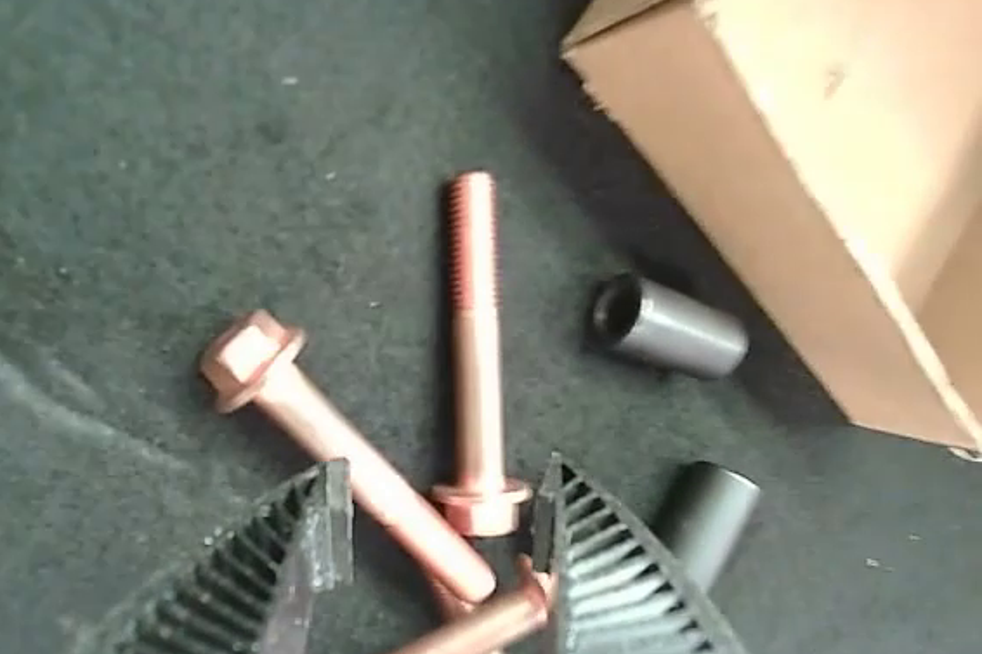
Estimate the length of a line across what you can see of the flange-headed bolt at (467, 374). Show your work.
Physical size ~ 8.1 cm
Edges: (449, 188), (484, 535)
Apparent size = sqrt((484 - 449)**2 + (535 - 188)**2) = 349 px
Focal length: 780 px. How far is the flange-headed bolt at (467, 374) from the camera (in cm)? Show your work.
Distance = focal length * physical size / apparent size = 780 * 8.1 / 349 = 18.1 cm
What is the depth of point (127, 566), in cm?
15.0
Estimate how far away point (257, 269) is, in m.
0.165
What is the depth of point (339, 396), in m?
0.169
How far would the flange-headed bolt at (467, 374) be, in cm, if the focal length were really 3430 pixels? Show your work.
Distance = focal length * physical size / apparent size = 3430 * 8.1 / 349 = 79.6 cm
